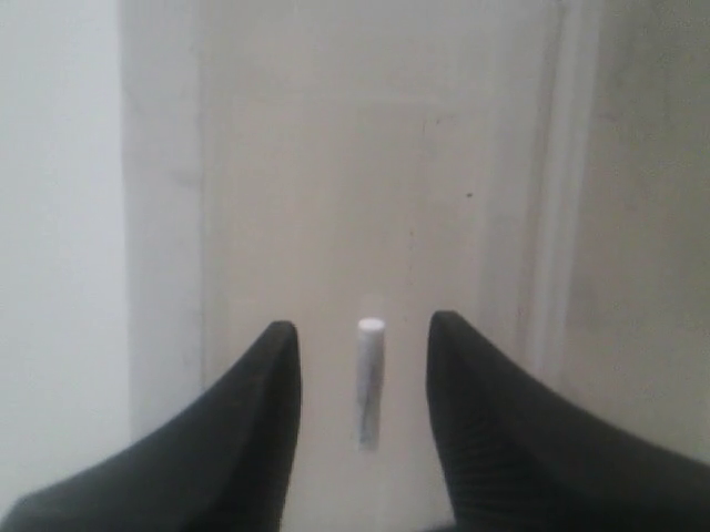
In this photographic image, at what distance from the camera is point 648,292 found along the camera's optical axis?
15.0 cm

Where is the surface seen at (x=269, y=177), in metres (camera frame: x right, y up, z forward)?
(-0.021, 0.016, 0.138)

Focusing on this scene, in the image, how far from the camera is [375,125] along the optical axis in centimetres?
13.7

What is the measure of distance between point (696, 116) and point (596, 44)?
0.107 ft

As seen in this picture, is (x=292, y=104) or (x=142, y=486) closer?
(x=142, y=486)

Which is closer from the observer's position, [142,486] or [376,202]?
[142,486]

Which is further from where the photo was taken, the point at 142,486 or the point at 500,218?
the point at 500,218

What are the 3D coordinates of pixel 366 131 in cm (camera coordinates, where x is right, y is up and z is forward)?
(0.3, 2.8, 13.7)

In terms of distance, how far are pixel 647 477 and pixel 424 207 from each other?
8.9 cm

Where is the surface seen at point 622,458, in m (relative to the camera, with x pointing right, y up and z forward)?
(0.032, -0.026, 0.066)

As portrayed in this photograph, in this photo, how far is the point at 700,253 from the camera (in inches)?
5.87

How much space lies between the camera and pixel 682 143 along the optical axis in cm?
14.3

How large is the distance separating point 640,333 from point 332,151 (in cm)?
9.9

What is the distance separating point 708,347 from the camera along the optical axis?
0.154 meters

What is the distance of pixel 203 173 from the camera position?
13.7cm

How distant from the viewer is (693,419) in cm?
15.9

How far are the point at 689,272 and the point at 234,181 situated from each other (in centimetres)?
12.4

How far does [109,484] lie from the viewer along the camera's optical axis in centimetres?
6.3

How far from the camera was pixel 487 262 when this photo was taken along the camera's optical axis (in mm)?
146

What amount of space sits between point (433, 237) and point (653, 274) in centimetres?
6.2

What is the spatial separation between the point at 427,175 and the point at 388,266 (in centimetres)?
2.6
